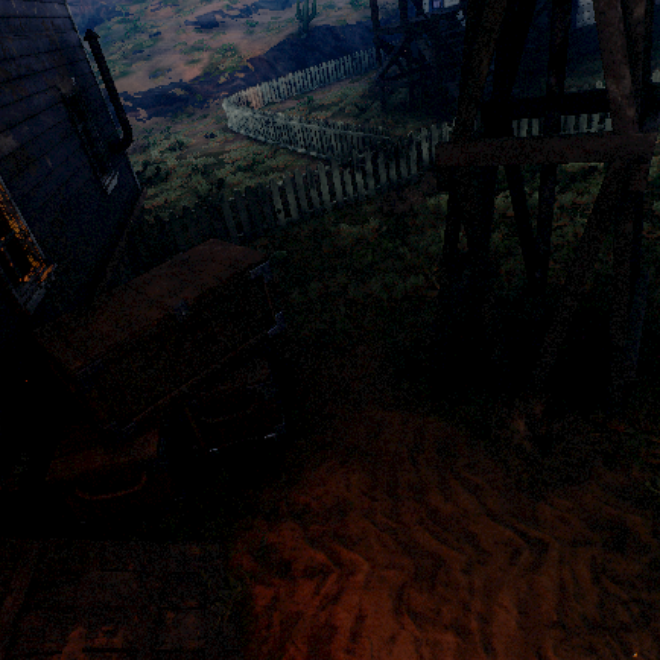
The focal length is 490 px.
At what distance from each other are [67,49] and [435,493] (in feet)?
29.1

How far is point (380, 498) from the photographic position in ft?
12.6

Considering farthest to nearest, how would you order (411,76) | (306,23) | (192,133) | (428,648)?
(306,23), (192,133), (411,76), (428,648)

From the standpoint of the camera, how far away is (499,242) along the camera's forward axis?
7697mm

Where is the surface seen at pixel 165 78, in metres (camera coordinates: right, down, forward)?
(-9.09, -13.69, 26.02)

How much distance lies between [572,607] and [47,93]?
27.0 ft

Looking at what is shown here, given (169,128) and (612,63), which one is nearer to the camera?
(612,63)

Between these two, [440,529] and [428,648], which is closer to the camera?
[428,648]

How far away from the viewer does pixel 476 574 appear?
11.5 feet

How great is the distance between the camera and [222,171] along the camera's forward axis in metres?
13.9

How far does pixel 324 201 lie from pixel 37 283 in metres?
6.13

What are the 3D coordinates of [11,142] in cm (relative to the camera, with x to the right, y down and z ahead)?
(-357, -210, 518)

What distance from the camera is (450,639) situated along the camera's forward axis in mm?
3154

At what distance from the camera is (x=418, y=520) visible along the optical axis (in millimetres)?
3768

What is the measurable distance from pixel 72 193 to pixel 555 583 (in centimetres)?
700

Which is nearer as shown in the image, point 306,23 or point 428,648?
point 428,648

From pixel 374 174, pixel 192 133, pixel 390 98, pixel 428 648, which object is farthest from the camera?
pixel 192 133

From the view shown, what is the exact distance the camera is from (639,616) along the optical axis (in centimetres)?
325

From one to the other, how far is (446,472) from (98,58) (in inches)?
335

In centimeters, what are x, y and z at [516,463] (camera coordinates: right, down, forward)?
(151, 109, 412)

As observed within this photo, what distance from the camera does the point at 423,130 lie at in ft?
32.8

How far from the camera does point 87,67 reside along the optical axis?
8679 mm

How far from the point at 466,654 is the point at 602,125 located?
11.1 metres
